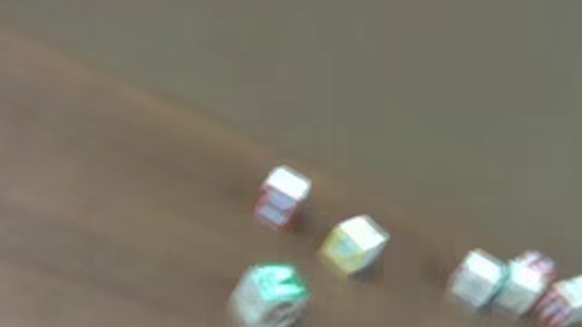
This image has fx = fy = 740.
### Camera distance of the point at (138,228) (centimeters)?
50.1 centimeters

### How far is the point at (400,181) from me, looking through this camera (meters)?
0.676 meters

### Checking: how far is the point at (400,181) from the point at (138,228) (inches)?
10.6 inches

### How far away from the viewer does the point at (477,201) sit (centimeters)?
67.7 centimeters

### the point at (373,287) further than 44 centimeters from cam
yes

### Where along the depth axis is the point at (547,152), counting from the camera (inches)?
25.3 inches

